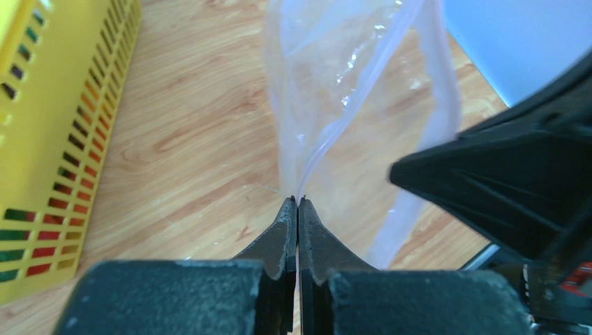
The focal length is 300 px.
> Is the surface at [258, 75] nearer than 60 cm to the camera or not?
yes
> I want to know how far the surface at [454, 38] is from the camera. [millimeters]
565 mm
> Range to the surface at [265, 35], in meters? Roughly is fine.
0.49 m
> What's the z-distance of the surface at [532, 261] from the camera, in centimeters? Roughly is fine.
13 cm
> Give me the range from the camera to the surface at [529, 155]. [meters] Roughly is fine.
0.12 m
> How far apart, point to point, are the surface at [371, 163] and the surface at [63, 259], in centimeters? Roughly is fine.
39 cm
